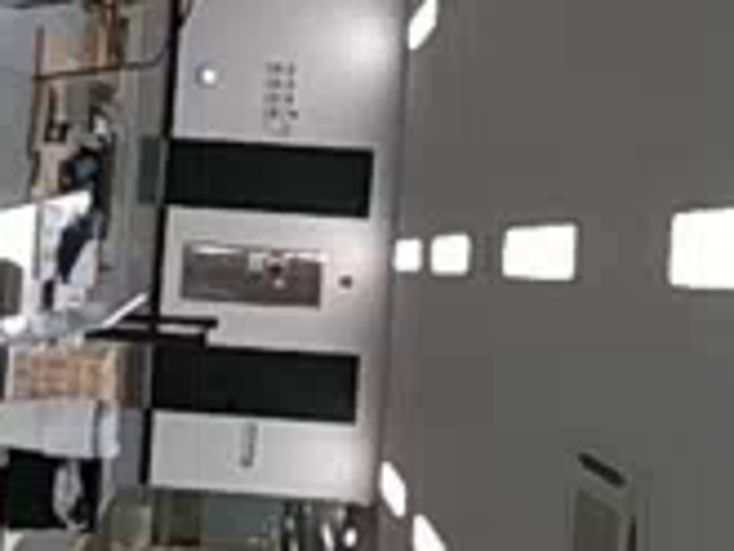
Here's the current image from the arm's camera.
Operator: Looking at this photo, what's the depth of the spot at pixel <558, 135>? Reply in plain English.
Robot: Roughly 5.46 m from the viewpoint.
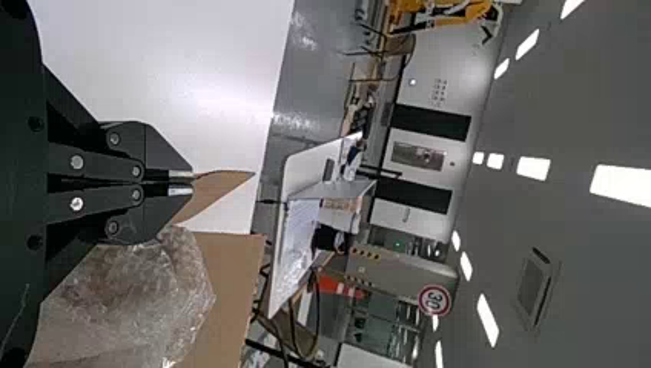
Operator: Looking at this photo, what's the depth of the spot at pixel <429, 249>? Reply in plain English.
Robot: Roughly 9.87 m from the viewpoint.
